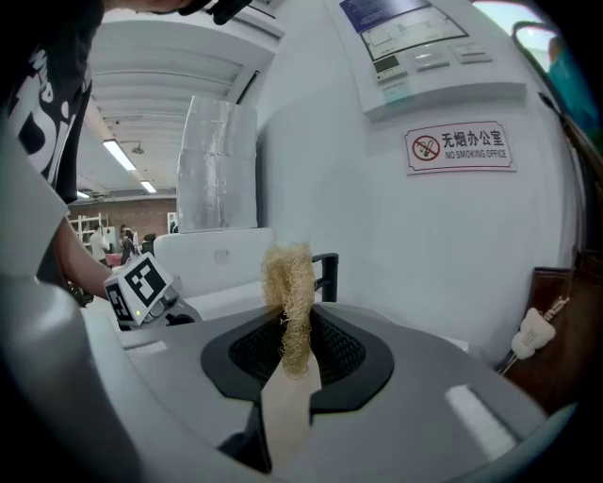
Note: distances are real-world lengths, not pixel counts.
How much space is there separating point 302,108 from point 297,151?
0.668ft

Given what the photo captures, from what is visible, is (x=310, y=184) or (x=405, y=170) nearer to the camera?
(x=405, y=170)

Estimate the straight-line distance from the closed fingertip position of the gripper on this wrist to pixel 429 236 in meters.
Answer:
0.329

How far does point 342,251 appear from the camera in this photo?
0.431 m

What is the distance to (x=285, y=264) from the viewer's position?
0.329 feet

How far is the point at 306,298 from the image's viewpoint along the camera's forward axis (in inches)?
3.55

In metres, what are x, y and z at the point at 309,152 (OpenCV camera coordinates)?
(0.030, -0.326, 0.493)

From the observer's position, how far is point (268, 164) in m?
0.705

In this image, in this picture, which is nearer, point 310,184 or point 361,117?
point 361,117

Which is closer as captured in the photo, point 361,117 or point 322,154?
point 361,117

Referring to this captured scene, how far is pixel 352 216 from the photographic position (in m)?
0.397

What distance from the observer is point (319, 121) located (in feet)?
1.439

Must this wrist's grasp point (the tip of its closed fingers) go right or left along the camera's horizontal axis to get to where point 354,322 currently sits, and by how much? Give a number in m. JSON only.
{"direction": "right", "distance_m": 0.037}

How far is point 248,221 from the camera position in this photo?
26.17 inches

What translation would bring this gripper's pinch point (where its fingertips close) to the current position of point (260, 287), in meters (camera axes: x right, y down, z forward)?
(-0.164, 0.152, 0.457)

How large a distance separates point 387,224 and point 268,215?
57.4cm

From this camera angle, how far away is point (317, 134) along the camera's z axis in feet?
1.499

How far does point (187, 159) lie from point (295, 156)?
1.507 feet

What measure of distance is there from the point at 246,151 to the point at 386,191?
663 millimetres

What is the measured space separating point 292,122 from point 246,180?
351 millimetres

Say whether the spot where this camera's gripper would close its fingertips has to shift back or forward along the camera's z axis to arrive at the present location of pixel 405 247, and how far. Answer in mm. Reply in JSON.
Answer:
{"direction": "forward", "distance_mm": 188}

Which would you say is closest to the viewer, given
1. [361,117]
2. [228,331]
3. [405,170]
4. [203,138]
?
[228,331]

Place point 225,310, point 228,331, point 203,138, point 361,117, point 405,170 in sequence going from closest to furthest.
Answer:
point 228,331 → point 405,170 → point 361,117 → point 225,310 → point 203,138

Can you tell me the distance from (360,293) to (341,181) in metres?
0.344

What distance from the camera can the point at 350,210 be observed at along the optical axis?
40.0 cm

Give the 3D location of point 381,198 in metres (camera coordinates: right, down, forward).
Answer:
(0.204, -0.102, 0.331)

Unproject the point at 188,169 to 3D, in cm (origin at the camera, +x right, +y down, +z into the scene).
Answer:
(-46.8, -28.6, 46.7)
